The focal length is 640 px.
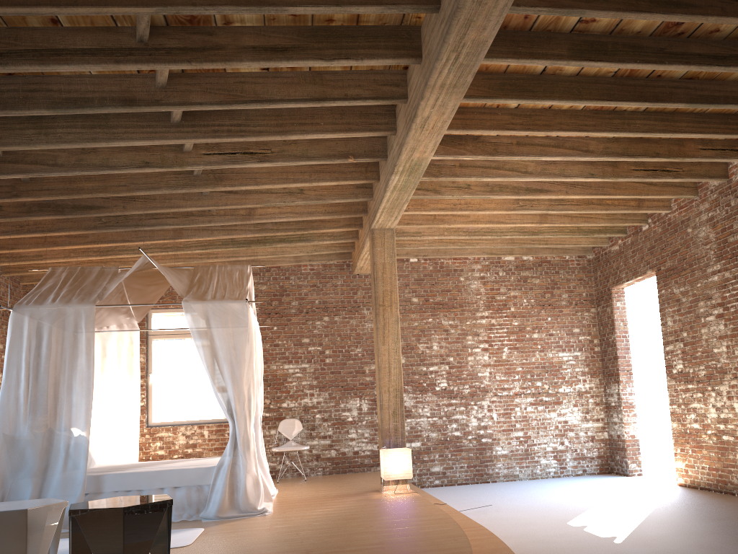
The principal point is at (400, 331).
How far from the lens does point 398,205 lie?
689 cm

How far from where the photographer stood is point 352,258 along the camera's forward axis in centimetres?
1008

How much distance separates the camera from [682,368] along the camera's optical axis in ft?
27.8

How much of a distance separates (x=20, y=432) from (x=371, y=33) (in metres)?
4.70

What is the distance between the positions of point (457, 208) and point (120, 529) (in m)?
5.85

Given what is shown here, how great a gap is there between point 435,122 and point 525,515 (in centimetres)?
436

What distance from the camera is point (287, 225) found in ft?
27.4

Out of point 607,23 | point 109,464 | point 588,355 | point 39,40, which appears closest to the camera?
point 39,40

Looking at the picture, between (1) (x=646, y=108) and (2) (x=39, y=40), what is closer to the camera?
(2) (x=39, y=40)

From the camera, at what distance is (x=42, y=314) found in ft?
20.0

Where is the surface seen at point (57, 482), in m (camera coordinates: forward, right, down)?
(5.86, -3.16, 1.39)

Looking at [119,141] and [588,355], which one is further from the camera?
[588,355]

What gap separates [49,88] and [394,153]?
9.07 feet

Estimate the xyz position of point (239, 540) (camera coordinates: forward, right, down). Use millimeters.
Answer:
(4877, -1228, 1599)

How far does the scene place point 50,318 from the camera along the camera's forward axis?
6080 mm

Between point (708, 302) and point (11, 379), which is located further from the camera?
point (708, 302)

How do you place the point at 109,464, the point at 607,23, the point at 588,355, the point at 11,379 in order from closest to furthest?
the point at 607,23 → the point at 11,379 → the point at 109,464 → the point at 588,355

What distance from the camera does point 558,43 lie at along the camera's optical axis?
4679 millimetres

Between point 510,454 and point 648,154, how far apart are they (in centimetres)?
534

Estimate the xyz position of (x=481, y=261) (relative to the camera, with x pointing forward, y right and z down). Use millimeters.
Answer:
(10632, 1340, -1179)

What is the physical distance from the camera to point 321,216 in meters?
7.83

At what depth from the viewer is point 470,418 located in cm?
1026

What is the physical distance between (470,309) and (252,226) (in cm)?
393
